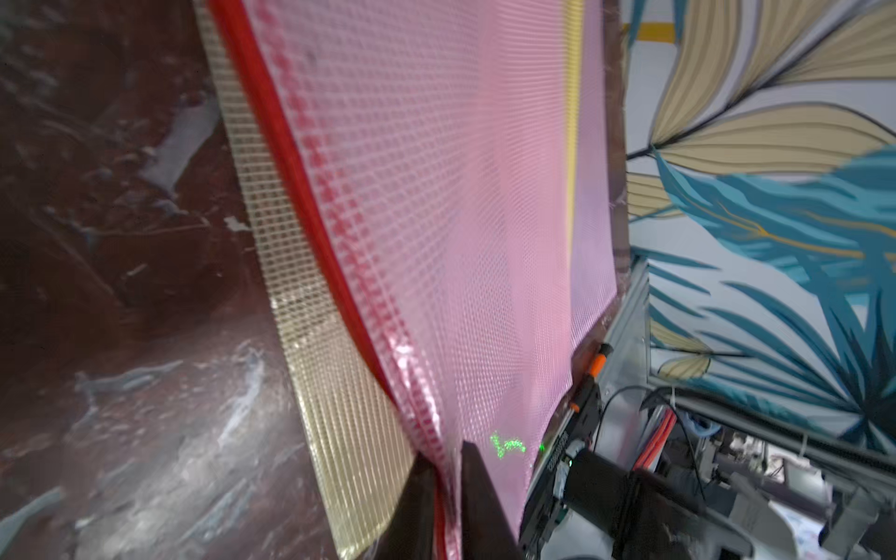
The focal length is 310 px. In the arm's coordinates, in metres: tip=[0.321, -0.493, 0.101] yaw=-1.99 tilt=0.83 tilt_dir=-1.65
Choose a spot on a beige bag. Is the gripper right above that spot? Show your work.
Beige bag: at (299, 271)
Going straight down, the gripper lands at: (337, 372)
Gap right in the image: about -0.011 m
Gap up in the image: about 0.045 m
Image right, in the arm's axes = (cos(yaw), sin(yaw)) = (cos(-1.99), sin(-1.99)) = (-0.407, -0.913)
Image up, in the arm's axes = (-sin(yaw), cos(yaw)) = (0.913, -0.407)
Move = gap right * image right + gap up * image up = -0.011 * (-0.407, -0.913) + 0.045 * (0.913, -0.407) = (0.046, -0.008) m
New position = tip + move = (0.321, -0.493) + (0.046, -0.008) = (0.367, -0.501) m
Distance to move = sqrt(0.046^2 + (-0.008)^2) = 0.047 m
Lined up (within 0.02 m)? 0.047 >= 0.02, so no
